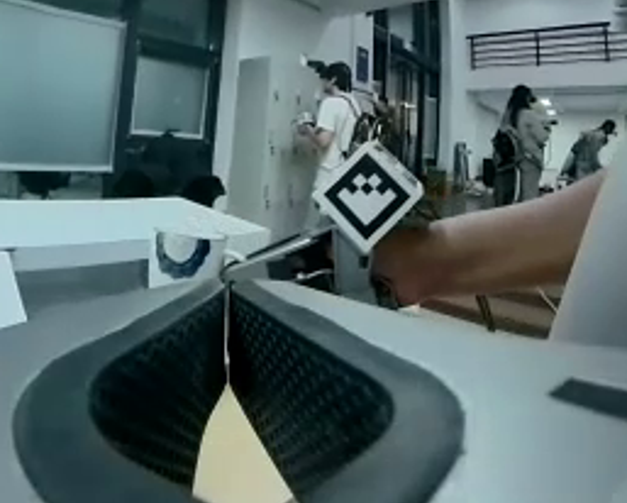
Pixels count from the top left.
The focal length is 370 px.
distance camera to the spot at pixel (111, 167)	273.2 cm
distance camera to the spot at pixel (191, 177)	163.5 cm
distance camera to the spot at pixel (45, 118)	216.7 cm
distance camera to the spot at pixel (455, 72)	579.5 cm
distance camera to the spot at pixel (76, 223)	53.1 cm
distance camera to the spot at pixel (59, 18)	194.4 cm
